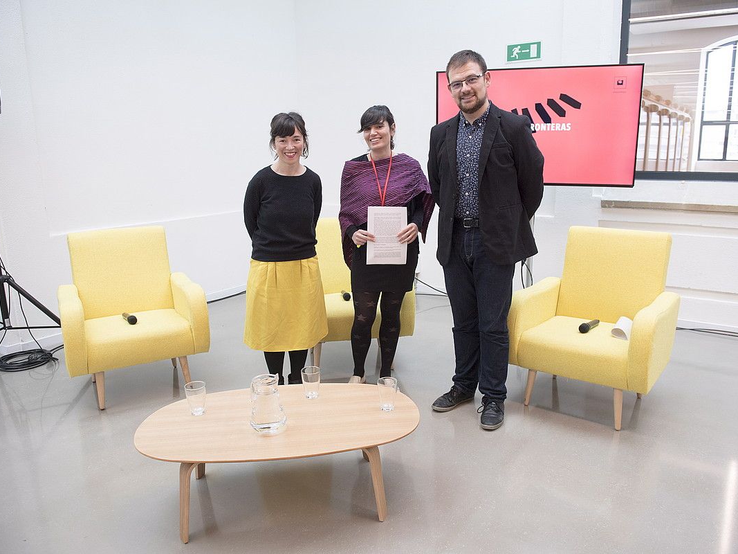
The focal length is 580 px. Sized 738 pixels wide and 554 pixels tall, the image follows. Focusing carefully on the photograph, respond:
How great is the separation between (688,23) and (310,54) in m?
3.42

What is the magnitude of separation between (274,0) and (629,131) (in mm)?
3683

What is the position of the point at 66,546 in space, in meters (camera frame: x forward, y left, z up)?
(2.10, 1.09, -0.97)

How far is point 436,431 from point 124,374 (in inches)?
82.1

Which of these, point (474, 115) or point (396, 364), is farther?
point (396, 364)

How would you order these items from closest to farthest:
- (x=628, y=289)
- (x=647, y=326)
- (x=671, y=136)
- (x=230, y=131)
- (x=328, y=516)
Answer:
(x=328, y=516) < (x=647, y=326) < (x=628, y=289) < (x=671, y=136) < (x=230, y=131)

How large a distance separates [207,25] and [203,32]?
9cm

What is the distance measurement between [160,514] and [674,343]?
3.48 metres

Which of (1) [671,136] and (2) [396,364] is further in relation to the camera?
(1) [671,136]

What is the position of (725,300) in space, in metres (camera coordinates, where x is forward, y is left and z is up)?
(4.18, -2.63, -0.17)

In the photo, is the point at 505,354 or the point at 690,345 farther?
the point at 690,345

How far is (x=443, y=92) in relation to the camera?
4.29 m

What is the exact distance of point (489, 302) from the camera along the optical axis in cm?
283

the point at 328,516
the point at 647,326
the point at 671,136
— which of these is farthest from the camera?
the point at 671,136

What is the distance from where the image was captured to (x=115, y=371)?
3.78 meters

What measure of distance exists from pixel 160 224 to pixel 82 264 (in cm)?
145

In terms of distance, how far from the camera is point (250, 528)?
7.13 feet

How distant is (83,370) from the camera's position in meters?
3.11

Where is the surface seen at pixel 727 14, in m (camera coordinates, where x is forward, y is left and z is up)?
(4.15, -2.63, 1.92)

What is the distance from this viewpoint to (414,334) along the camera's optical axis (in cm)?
433

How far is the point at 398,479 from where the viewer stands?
2.45 metres

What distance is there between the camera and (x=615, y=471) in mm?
2470

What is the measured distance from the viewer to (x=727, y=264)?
4.11 m
